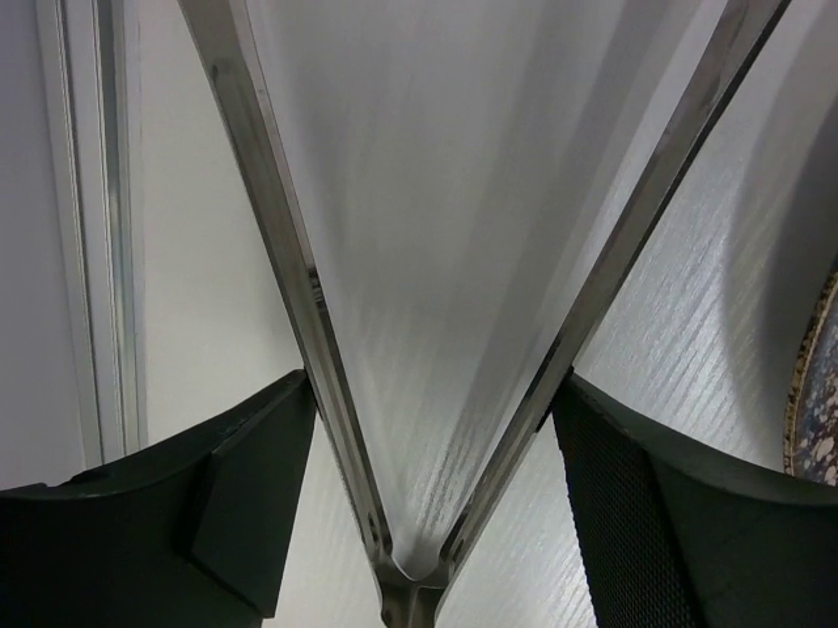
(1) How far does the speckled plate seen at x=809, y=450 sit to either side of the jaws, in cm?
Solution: Looks like 9.1 centimetres to the right.
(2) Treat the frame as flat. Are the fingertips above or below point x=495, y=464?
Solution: In the frame, the fingertips are above point x=495, y=464.
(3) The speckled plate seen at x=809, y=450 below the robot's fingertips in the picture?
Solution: Yes.
